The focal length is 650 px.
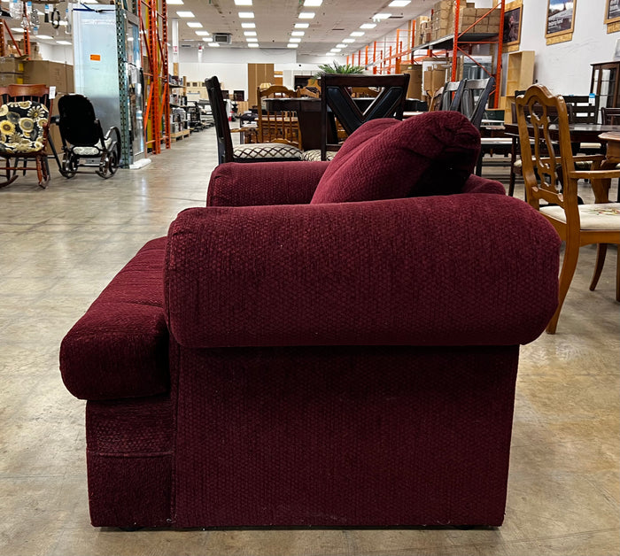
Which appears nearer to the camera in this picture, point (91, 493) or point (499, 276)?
point (499, 276)

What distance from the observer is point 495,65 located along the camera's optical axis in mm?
13016

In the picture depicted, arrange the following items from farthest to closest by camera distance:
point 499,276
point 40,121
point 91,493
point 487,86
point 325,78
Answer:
point 40,121 > point 487,86 > point 325,78 > point 91,493 > point 499,276

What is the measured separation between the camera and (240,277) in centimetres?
107

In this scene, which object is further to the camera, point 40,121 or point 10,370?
point 40,121

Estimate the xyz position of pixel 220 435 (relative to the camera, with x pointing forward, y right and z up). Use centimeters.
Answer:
(124, -17, -30)

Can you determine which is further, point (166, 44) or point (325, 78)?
point (166, 44)

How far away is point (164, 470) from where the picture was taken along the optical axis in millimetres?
1261

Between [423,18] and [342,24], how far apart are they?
21.7 ft

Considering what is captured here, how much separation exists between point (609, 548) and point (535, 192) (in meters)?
1.80

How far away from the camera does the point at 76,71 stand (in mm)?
7906

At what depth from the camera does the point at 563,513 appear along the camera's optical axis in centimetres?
142

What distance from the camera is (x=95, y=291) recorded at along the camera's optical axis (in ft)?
10.0

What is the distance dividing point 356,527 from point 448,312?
54cm

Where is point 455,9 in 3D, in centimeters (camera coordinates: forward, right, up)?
(1214, 272, 501)

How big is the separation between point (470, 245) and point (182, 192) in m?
5.64

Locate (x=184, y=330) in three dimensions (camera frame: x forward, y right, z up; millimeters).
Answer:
(1089, -210, -88)

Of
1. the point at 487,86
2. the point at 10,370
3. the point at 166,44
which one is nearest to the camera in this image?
the point at 10,370

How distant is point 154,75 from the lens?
970 centimetres

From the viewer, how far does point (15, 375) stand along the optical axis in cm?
213

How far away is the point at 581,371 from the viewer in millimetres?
2195

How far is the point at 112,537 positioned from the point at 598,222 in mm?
2095

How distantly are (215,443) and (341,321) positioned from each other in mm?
372
